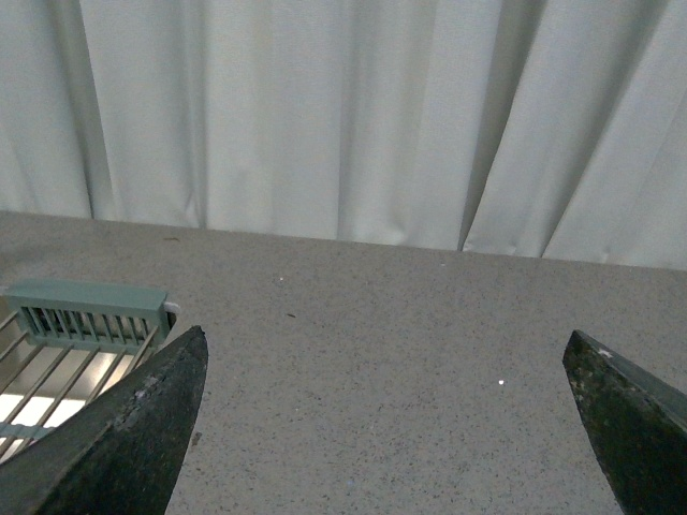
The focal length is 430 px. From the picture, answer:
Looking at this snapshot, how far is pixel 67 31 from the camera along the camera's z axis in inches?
21.19

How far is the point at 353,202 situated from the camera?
25.20 inches

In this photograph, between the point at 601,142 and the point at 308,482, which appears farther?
the point at 601,142

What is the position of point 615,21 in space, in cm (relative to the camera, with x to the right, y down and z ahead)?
(31.6, -28.1, 49.2)

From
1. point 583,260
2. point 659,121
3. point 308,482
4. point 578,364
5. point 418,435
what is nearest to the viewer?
point 578,364

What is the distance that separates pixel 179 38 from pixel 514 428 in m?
0.59

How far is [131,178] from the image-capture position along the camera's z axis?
0.63 meters

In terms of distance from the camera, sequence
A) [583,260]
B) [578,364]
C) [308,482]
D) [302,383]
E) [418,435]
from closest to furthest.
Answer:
[578,364], [308,482], [418,435], [302,383], [583,260]

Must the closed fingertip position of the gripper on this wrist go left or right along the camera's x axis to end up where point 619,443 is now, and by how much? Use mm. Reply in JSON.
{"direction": "right", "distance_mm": 44}

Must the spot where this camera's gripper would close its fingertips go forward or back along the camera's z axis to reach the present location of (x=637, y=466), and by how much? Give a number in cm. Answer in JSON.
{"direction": "back", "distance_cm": 2.4}

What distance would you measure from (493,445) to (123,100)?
23.55 inches

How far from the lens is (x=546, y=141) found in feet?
1.85

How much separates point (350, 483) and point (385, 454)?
0.137 feet

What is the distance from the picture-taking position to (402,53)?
0.52 m

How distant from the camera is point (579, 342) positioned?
0.10 metres

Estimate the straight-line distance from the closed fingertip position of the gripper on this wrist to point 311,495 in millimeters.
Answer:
291

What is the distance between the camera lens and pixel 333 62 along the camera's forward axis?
1.707 feet

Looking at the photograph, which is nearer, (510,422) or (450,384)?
(510,422)

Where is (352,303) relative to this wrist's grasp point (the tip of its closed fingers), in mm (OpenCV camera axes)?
(3, 28, 442)

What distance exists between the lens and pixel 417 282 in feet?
1.93

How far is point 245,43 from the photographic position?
0.52m

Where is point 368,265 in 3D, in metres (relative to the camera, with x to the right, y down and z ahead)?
(0.036, 0.002, 0.615)

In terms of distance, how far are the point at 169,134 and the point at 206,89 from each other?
90 mm

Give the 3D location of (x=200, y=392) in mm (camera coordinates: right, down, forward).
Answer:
(-32, 29, 97)

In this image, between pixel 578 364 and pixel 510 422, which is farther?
pixel 510 422

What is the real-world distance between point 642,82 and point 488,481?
1.593 ft

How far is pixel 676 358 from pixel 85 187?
0.83 metres
